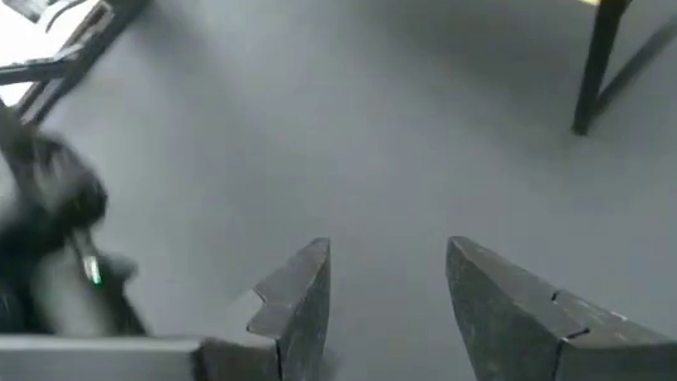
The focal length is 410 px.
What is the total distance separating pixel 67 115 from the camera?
1.982 feet

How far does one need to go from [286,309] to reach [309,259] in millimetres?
23

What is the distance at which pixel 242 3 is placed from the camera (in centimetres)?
50.4

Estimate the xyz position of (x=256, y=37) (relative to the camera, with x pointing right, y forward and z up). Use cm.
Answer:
(-9.6, 47.4, 17.9)

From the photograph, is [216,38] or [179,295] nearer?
[179,295]

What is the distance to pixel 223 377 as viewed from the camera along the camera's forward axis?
4.0 cm

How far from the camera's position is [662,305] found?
0.24 meters

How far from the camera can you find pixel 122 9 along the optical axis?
601 mm

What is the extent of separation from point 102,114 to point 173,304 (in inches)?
12.26

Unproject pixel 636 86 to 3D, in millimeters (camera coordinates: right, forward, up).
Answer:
(214, 284, 75)

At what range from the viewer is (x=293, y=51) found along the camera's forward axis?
0.44 meters

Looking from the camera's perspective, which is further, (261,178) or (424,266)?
(261,178)

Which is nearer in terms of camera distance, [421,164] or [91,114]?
[421,164]

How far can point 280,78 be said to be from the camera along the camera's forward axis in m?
0.44

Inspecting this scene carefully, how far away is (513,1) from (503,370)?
35.7 centimetres

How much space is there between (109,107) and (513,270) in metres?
0.61

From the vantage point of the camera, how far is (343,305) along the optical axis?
334 millimetres
